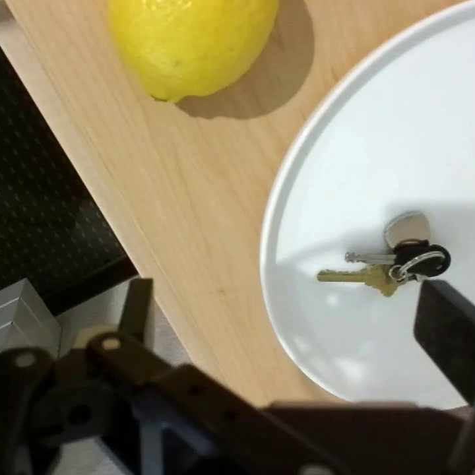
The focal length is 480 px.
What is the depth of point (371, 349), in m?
0.32
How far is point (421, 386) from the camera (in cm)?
33.5
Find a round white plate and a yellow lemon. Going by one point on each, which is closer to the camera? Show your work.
Round white plate: pixel (462, 158), depth ~ 28.0 cm
Yellow lemon: pixel (195, 42), depth ~ 18.7 cm
Compare the depths: 18.7 < 28.0
Closer to the camera: yellow lemon
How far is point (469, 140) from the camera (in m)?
0.28
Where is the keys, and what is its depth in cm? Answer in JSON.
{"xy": [386, 258], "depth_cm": 28.5}
